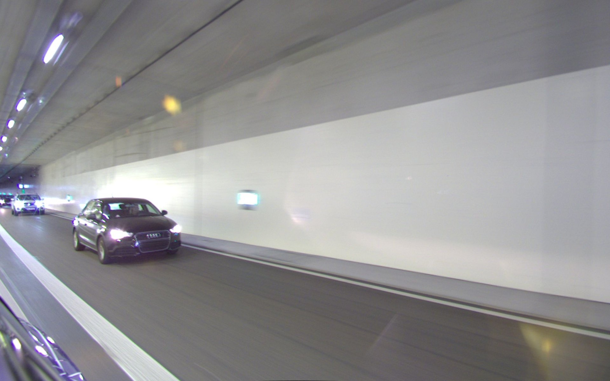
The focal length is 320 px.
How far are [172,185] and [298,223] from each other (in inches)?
278

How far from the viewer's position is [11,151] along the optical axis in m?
23.3

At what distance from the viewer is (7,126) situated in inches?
623

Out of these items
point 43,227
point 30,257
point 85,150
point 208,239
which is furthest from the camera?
point 85,150

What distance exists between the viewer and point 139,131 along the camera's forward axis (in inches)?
599

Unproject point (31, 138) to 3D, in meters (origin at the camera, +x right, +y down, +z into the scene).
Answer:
(-16.04, -2.97, 18.92)

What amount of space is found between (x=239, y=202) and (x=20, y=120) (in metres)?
12.9

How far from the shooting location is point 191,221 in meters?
11.4

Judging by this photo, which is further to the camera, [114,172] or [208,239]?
[114,172]

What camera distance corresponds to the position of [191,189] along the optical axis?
1147 cm

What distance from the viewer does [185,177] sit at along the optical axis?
1177 centimetres

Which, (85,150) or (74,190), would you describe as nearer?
(85,150)

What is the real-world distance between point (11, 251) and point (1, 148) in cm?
1946

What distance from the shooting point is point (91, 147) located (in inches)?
840

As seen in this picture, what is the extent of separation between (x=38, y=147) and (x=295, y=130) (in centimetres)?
2316

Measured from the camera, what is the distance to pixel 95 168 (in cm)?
2056

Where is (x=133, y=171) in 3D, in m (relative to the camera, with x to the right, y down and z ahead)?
(-8.14, -0.84, 15.53)

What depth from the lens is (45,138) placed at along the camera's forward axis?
18928 millimetres

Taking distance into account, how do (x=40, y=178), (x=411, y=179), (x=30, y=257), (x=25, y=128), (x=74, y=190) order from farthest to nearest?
(x=40, y=178), (x=74, y=190), (x=25, y=128), (x=30, y=257), (x=411, y=179)

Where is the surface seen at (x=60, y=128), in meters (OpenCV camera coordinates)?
(-12.21, -3.04, 16.13)

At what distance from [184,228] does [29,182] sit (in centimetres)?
5228

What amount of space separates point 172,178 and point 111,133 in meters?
7.48

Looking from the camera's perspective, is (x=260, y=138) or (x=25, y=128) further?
(x=25, y=128)
